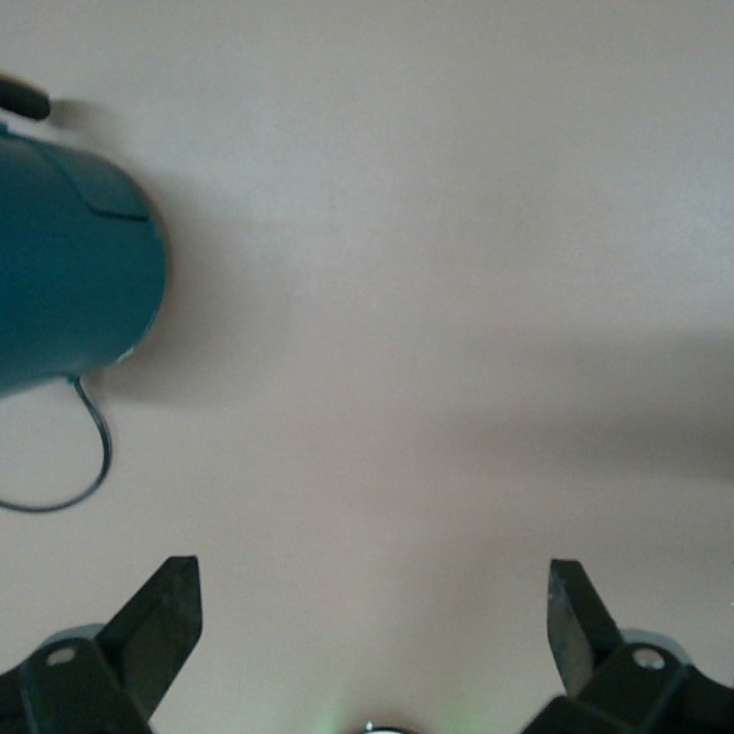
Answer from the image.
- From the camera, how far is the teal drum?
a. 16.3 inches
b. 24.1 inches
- a.
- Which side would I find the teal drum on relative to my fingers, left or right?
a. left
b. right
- a.
